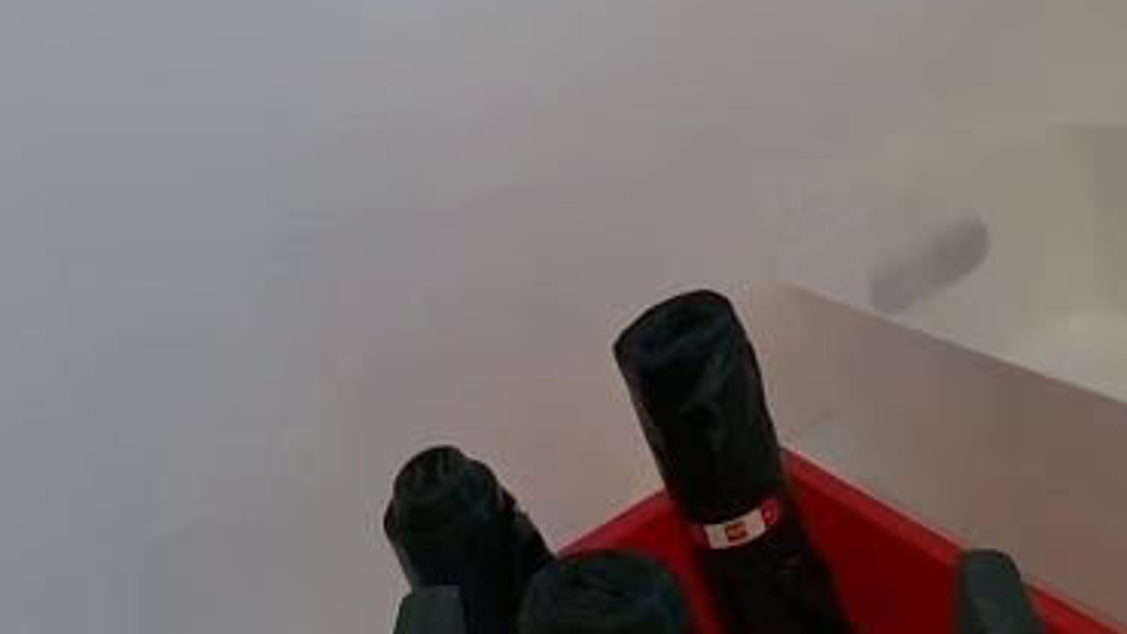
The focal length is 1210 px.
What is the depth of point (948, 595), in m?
0.405
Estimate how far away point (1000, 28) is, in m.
0.654
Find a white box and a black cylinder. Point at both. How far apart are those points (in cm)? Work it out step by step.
White box: at (1003, 315), depth ≈ 62.6 cm
Black cylinder: at (686, 355), depth ≈ 39.4 cm
Offset across the image ≈ 17.0 cm
Depth offset = 62.6 - 39.4 = 23.2 cm
Total distance = √(offset across the image² + depth offset²) = √(17.0² + 23.2²) = 28.8 cm
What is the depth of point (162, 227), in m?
0.466
